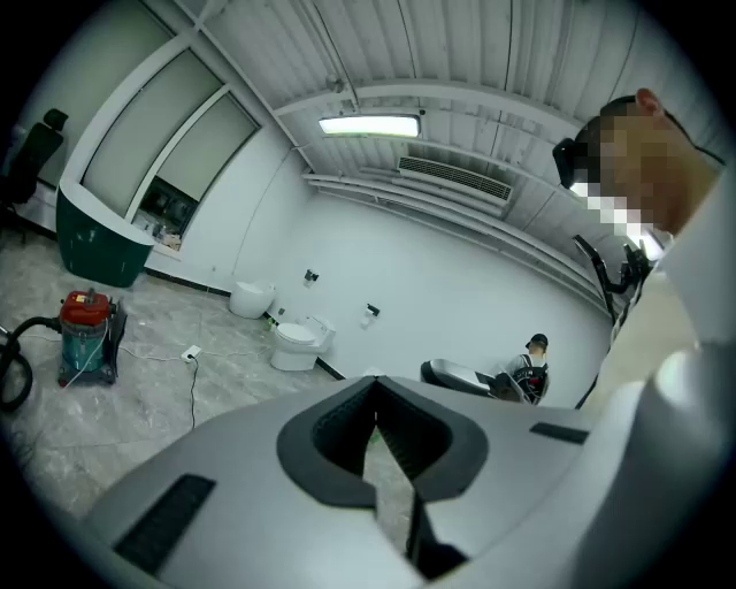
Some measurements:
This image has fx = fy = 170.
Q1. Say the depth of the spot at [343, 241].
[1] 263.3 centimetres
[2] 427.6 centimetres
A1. 1

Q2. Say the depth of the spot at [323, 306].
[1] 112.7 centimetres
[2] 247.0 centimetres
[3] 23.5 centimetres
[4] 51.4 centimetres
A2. 2

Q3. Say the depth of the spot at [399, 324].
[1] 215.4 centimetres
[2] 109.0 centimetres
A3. 1

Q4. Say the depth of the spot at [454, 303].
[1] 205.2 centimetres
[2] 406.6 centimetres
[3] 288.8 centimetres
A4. 1

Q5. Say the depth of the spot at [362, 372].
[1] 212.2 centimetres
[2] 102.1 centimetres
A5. 1

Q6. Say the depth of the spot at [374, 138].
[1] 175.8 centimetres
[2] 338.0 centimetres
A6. 1

